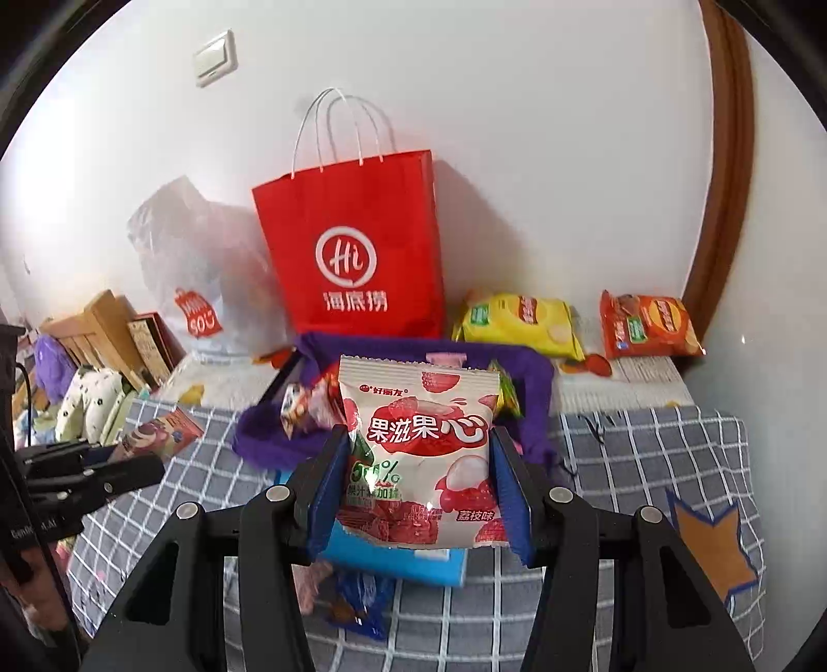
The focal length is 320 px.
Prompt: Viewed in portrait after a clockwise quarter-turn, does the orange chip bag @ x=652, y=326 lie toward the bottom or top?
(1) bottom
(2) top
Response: 1

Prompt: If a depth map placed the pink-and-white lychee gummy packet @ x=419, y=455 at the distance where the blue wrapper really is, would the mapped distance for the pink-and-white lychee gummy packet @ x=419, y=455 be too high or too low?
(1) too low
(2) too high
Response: 2

